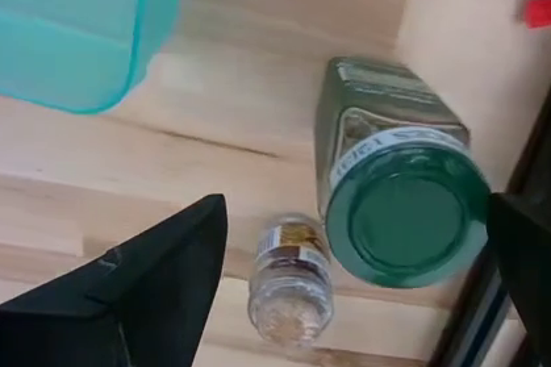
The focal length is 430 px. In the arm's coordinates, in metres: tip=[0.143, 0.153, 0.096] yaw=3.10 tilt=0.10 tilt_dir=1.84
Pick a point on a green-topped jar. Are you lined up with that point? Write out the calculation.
Green-topped jar: pixel (403, 190)
Where the gripper would land: (367, 207)
Offset right in the image ≈ 0.009 m
Offset up in the image ≈ 0.004 m
Image right, in the arm's axes = (cos(yaw), sin(yaw)) = (cos(3.10), sin(3.10)) = (-0.999, 0.042)
Image up, in the arm's axes = (-sin(yaw), cos(yaw)) = (-0.042, -0.999)
Move = offset right × image right + offset up × image up = 0.009 × (-0.999, 0.042) + 0.004 × (-0.042, -0.999) = (-0.009, -0.004) m
Goal = tip + move = (0.143, 0.153) + (-0.009, -0.004) = (0.134, 0.149) m
Length of the move = √((-0.009)² + (-0.004)²) = 0.010 m
Lined up (within 0.02 m)? 0.010 < 0.02, so yes
